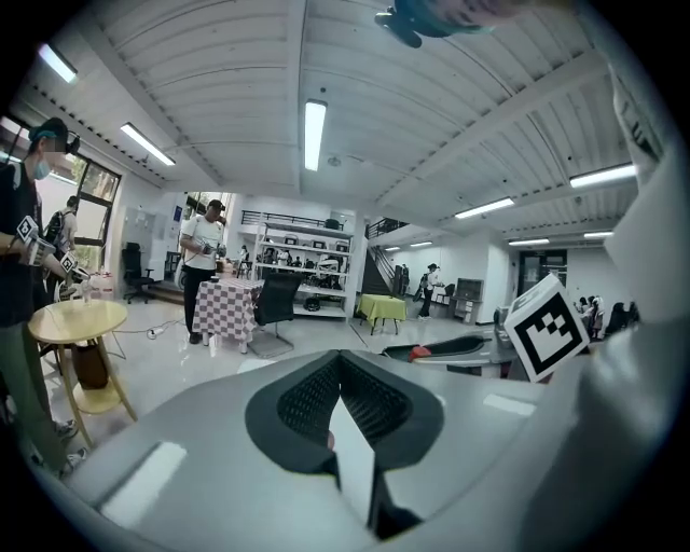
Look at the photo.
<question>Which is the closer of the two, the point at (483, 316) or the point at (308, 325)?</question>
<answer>The point at (308, 325).</answer>
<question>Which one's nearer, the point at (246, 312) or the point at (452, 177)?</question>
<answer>The point at (246, 312).</answer>
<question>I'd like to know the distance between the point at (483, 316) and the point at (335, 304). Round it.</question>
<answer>Approximately 14 ft.</answer>
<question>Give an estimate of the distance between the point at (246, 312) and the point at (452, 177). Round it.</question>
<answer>Approximately 12 ft.</answer>
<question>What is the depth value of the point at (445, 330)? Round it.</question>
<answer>Approximately 11 ft.</answer>
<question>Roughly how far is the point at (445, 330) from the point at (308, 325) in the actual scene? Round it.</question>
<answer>Approximately 11 ft.</answer>
